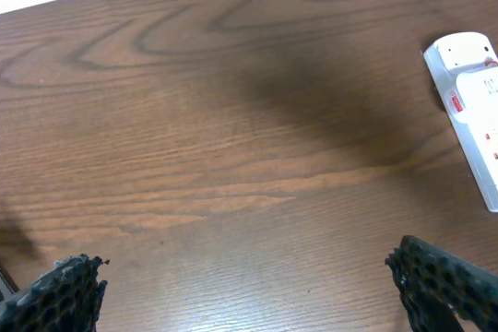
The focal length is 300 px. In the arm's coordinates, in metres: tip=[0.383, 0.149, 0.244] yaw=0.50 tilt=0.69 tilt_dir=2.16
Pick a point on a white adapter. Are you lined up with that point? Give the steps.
White adapter: at (483, 100)
Going straight down, the gripper lands at: (252, 253)
Offset right in the image ≈ 0.235 m
Offset up in the image ≈ 0.150 m
Image right, in the arm's axes = (cos(yaw), sin(yaw)) = (cos(0.50), sin(0.50)) = (0.878, 0.479)
Image up, in the arm's axes = (-sin(yaw), cos(yaw)) = (-0.479, 0.878)
Move = offset right · image right + offset up · image up = 0.235 · (0.878, 0.479) + 0.150 · (-0.479, 0.878) = (0.134, 0.244) m
Goal = tip + move = (0.383, 0.149) + (0.134, 0.244) = (0.517, 0.393) m
Distance to move = √(0.134² + 0.244²) = 0.278 m
Lined up (within 0.02 m)? 0.278 ≥ 0.02, so no
